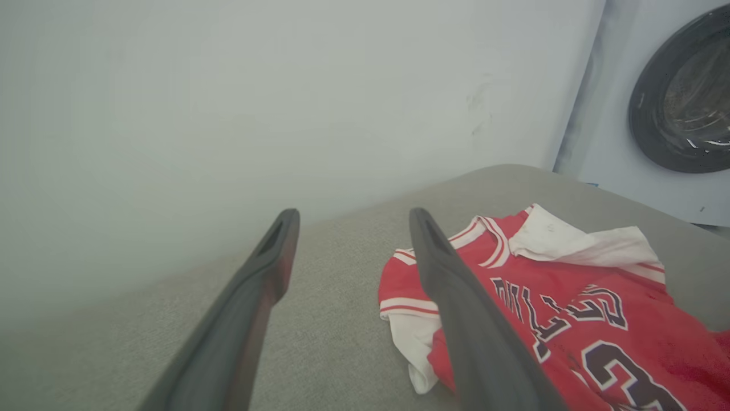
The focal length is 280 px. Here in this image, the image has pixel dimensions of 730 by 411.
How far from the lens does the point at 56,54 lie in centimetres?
32.4

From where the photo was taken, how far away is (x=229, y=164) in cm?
48.2

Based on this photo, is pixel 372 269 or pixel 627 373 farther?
pixel 372 269

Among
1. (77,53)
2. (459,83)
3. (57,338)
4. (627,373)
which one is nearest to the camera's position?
(627,373)

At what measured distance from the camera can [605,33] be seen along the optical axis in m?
0.89

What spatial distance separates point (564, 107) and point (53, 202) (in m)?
1.36

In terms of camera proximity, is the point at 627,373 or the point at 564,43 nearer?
the point at 627,373

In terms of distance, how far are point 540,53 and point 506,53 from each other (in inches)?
6.60

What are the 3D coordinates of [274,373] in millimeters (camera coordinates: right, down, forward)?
(-72, 141, 222)

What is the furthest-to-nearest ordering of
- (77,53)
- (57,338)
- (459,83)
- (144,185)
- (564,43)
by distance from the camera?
(564,43), (459,83), (144,185), (77,53), (57,338)

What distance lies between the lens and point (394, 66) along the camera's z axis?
1.878ft

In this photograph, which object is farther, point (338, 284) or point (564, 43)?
point (564, 43)

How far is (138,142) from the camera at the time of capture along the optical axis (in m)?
0.41

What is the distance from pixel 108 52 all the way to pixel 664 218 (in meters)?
0.85

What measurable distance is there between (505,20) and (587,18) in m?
0.43

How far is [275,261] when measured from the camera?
0.08 m

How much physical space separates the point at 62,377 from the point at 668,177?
4.818 feet

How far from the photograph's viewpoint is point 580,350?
0.675 feet

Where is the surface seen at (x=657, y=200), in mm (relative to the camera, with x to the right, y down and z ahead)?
(1033, 9, 931)

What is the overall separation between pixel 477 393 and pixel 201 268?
0.38 metres

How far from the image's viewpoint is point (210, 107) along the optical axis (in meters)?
0.43

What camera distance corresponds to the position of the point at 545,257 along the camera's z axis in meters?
0.31

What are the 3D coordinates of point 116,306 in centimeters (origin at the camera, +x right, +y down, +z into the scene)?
(-27.5, 12.1, 29.9)
